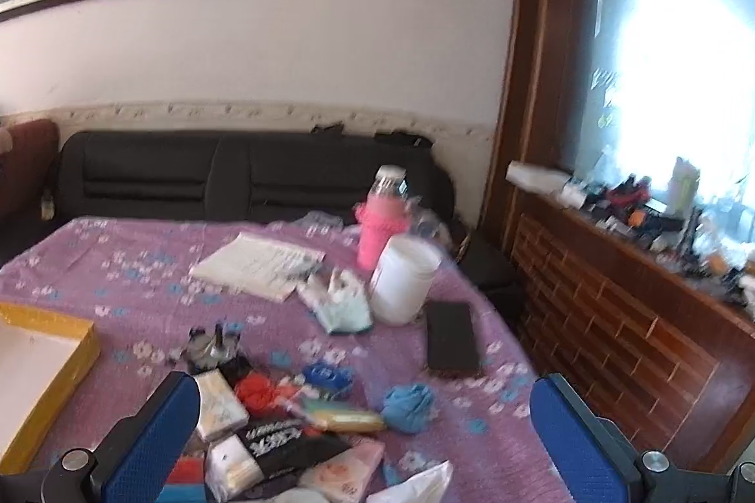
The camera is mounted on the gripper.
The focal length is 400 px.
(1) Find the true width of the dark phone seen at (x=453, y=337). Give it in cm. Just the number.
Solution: 7.4
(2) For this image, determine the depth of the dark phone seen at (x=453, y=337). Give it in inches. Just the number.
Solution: 21.2
